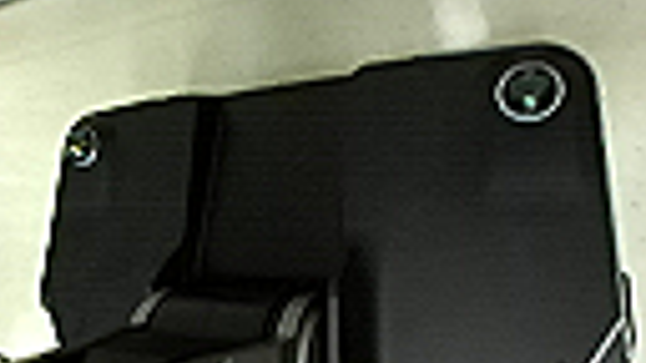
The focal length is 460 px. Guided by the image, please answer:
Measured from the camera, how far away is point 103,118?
0.61m

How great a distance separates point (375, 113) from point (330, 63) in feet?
1.22

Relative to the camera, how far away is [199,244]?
1.754 ft

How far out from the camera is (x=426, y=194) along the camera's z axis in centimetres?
43.2

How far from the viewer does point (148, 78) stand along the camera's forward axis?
92.8cm

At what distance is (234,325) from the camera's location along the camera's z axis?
0.38 metres

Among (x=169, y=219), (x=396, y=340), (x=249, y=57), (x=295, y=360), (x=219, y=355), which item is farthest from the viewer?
(x=249, y=57)

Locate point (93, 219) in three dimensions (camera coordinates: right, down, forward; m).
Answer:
(-0.298, 0.049, 0.578)

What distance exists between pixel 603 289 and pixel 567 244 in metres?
0.04

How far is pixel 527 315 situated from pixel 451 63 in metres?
0.24

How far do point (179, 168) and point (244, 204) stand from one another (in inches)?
3.57

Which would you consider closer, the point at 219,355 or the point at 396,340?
the point at 219,355

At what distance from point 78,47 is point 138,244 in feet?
2.27

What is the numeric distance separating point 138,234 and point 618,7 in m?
0.72

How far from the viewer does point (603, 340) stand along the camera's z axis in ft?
1.23

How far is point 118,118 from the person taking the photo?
59.8 cm

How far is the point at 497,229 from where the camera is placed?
1.351 ft

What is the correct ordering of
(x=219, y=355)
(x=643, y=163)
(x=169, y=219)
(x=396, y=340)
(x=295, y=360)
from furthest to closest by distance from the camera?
1. (x=643, y=163)
2. (x=169, y=219)
3. (x=396, y=340)
4. (x=295, y=360)
5. (x=219, y=355)

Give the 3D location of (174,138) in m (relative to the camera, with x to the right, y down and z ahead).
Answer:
(-0.184, -0.053, 0.556)

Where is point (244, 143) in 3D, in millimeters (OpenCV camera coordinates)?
(-98, -47, 567)

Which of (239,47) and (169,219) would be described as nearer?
(169,219)

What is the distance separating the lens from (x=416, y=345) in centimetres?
40.8

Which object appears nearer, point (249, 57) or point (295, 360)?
point (295, 360)
